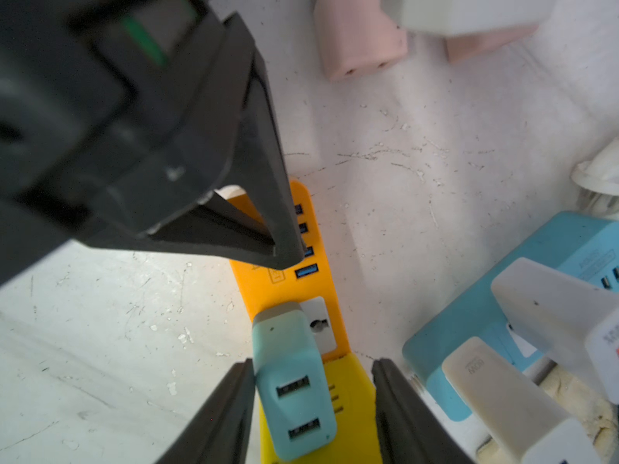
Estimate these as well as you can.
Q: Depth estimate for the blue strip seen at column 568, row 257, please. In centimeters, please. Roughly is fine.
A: 16 cm.
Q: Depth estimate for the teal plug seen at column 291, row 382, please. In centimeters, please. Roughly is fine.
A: 10 cm.
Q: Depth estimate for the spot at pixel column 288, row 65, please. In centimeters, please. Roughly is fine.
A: 14 cm.
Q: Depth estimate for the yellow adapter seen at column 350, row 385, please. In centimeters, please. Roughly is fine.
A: 13 cm.
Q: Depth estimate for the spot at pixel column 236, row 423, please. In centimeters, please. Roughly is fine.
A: 8 cm.
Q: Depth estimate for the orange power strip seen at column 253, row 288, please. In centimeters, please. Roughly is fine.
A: 14 cm.
